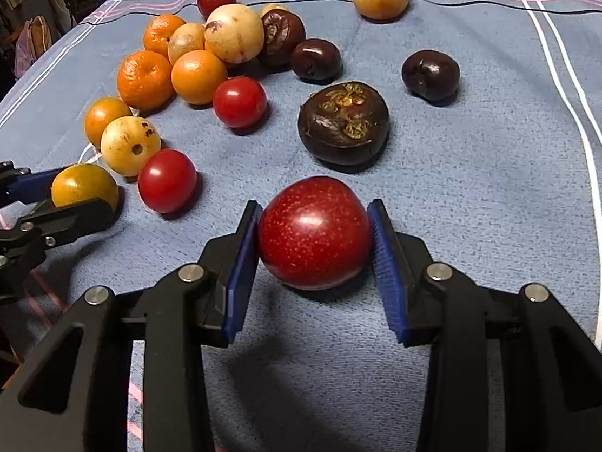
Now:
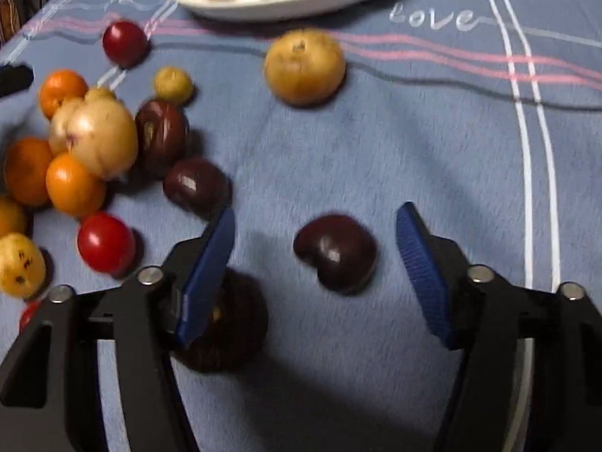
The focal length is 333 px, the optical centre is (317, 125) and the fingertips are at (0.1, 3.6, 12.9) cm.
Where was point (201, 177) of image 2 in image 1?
[323, 47]
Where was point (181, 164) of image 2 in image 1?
[303, 44]
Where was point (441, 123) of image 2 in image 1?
[480, 21]
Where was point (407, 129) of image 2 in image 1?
[458, 22]
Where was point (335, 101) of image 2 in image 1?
[404, 16]
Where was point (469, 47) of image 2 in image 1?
out of view
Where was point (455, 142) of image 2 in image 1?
[491, 30]
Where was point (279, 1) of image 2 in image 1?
out of view
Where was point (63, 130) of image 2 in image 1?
[186, 39]
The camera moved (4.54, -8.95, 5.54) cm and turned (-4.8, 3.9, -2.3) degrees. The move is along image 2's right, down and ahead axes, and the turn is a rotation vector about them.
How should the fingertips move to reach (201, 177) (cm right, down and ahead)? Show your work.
Same point in image 1: (323, 47)
Lens distortion: small
Without the rotation = (323, 47) rotated by (4.8, -3.9, 2.3) degrees = (304, 17)
Shift in y = 17 - 177 = -160 px
Pixels from centre = 17 - 125 = -108 px
Depth = (focal length × move down - pixels from centre × move ahead) / shift = (333 × (-8.95) - (-108) × 5.54) / (-160) = (-2980.35 - (-598.32)) / (-160) = -2382.03 / (-160) = 14.9 cm
Right of the camera ≈ -5.5 cm
Down from the camera ≈ 2.5 cm
From the fingertips = (right, down, depth) - fingertips = (-5.5, 2.5, 14.9) - (0.1, 3.6, 12.9) = (-5.6, -1.1, 2.0) cm
If I closed now, would that point be between the fingertips? no
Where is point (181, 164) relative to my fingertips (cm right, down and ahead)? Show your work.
Same point in image 1: (303, 44)
Lens distortion: small
Without the rotation = (303, 44) rotated by (4.8, -3.9, 2.3) degrees = (283, 12)
Shift in y = 12 - 164 = -152 px
Pixels from centre = 12 - 125 = -113 px
Depth = (focal length × move down - pixels from centre × move ahead) / shift = (333 × (-8.95) - (-113) × 5.54) / (-152) = (-2980.35 - (-626.02)) / (-152) = -2354.33 / (-152) = 15.5 cm
Right of the camera ≈ -6.7 cm
Down from the camera ≈ 2.0 cm
From the fingertips = (right, down, depth) - fingertips = (-6.7, 2.0, 15.5) - (0.1, 3.6, 12.9) = (-6.8, -1.6, 2.6) cm
If I closed now, would that point be between the fingertips? no
